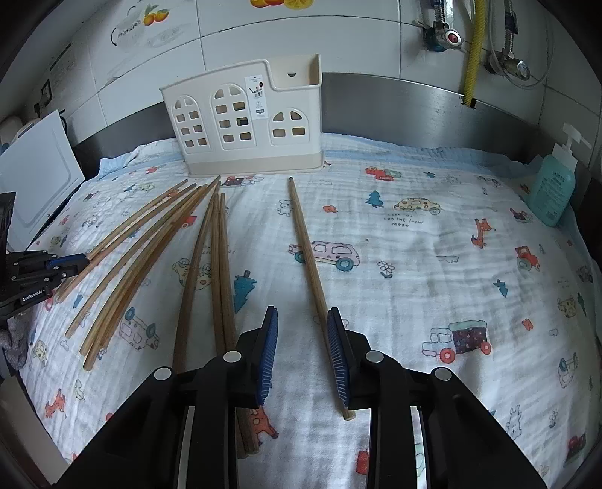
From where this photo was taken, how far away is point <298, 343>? It's roughly 13.2 cm from the lens.
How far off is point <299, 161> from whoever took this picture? It's roughly 25.9 cm from the lens.
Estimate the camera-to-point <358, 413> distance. Roughly 10.1 cm from the viewpoint.
